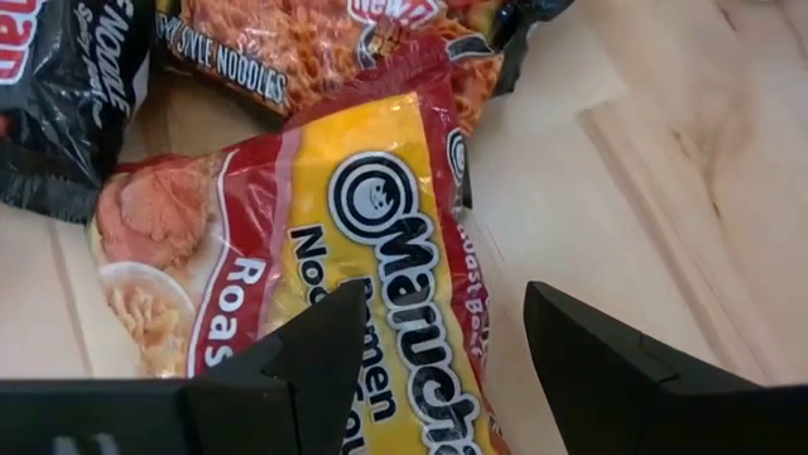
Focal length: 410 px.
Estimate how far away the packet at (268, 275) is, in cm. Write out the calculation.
True size ~ 10.3 cm
Edge pixels: (107, 301), (470, 243)
Size in pixels = sqrt((470 - 107)**2 + (301 - 243)**2) = 368 px
Distance from the camera = focal length * true size / size in pixels = 410 * 10.3 / 368 = 11.5 cm
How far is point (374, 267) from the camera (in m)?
0.10
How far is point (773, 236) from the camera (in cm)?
13.2
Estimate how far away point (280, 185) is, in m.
0.10
